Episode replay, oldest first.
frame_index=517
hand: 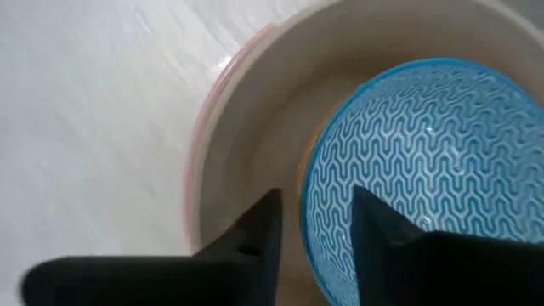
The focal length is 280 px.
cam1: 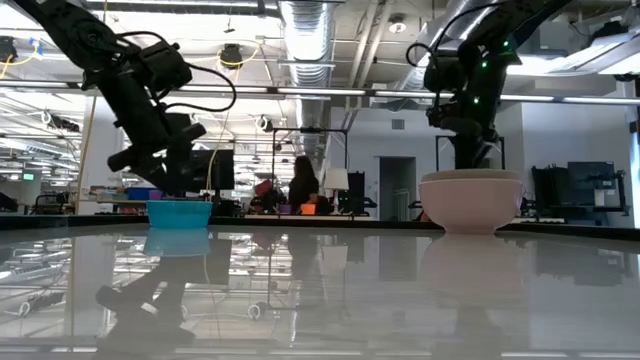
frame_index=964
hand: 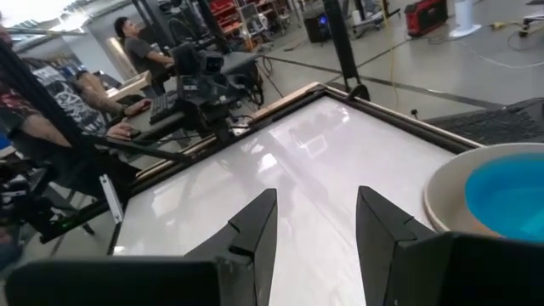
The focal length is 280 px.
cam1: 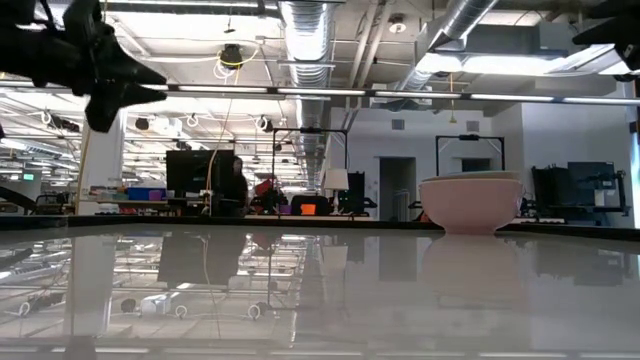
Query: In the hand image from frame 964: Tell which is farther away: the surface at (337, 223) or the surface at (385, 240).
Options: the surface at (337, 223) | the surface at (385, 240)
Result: the surface at (337, 223)
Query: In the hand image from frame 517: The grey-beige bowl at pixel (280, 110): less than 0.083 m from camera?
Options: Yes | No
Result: No
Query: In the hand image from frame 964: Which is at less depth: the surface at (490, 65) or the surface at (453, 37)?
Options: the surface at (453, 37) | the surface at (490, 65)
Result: the surface at (490, 65)
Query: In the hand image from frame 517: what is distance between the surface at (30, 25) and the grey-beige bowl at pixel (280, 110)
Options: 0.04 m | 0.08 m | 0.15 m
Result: 0.15 m
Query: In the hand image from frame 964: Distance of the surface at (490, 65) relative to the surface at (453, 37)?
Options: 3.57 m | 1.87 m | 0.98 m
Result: 0.98 m
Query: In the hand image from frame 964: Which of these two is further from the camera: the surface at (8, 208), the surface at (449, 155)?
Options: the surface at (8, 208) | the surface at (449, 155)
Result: the surface at (8, 208)
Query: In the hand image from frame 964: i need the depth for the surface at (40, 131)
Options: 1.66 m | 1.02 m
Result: 1.02 m
